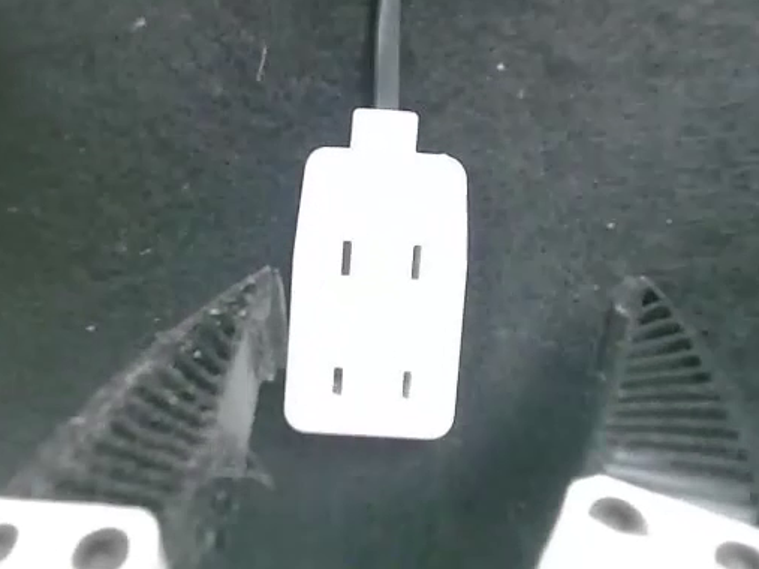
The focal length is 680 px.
| the socket block grip opening | 3.2 cm |
| the socket block measured length | 6.0 cm |
